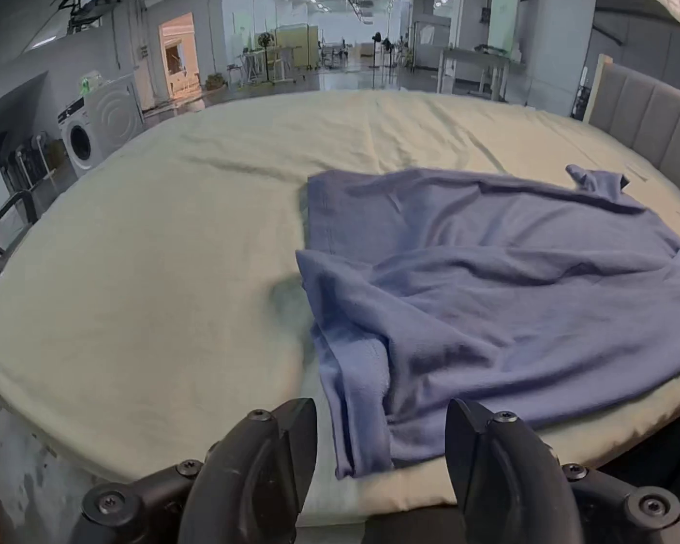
[request] Between pixel (480, 412) and pixel (218, 330), what's the distance?
1: 37.7 cm 2: 18.7 cm 3: 9.3 cm
[reply] 2
[request] Identify the one closer to the camera: pixel (463, 88) or pixel (577, 366).
1: pixel (577, 366) 2: pixel (463, 88)
[reply] 1
[request] Looking at this photo, what's the depth of pixel (381, 261)?
1: 35.0 cm 2: 22.9 cm
[reply] 2
[request] how far pixel (214, 81) from pixel (381, 261)
1: 165.7 cm 2: 717.8 cm 3: 79.6 cm 4: 344.9 cm
[reply] 2
[request] camera to pixel (218, 330) distance pls
1: 19.9 cm 2: 9.4 cm
[reply] 1
[request] is pixel (214, 81) nearer to camera compared to pixel (480, 412)
1: No 2: Yes
[reply] 1
